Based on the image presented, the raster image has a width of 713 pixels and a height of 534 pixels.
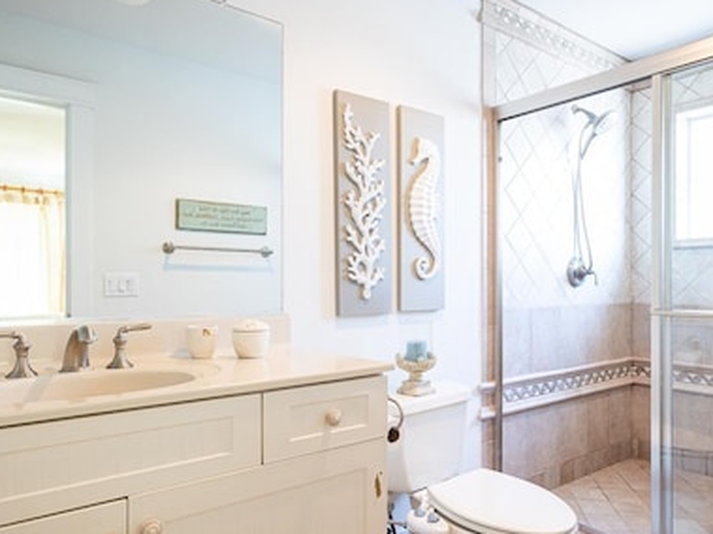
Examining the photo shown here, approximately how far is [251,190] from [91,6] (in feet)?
1.98

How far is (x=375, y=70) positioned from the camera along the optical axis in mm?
1919

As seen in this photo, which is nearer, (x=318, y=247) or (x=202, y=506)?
(x=202, y=506)

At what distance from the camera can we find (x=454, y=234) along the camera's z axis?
2128 mm

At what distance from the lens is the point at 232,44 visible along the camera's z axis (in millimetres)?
1640

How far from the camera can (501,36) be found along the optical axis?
234 cm

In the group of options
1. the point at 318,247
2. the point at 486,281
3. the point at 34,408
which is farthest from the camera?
the point at 486,281

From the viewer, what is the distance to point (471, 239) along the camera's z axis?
2.19 metres

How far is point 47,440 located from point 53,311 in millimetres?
593

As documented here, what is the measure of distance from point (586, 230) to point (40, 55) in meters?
2.37

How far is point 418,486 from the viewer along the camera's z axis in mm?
1626

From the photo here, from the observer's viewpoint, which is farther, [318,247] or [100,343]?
[318,247]

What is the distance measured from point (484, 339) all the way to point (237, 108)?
1.33 metres

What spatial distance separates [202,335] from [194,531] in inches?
21.3

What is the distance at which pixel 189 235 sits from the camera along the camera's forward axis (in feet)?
5.13

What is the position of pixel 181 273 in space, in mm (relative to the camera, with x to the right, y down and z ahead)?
(-486, 22, 1537)

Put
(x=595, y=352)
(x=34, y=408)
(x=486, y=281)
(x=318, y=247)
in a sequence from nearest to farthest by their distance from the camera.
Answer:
(x=34, y=408)
(x=318, y=247)
(x=486, y=281)
(x=595, y=352)

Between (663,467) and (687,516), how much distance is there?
0.18 m

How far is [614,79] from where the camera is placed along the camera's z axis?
1935 millimetres

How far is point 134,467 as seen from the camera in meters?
0.91

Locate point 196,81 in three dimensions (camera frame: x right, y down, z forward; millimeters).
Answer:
(-458, -538, 1614)

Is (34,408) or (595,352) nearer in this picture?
(34,408)

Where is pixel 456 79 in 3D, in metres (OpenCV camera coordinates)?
(0.42, -0.76, 2.17)
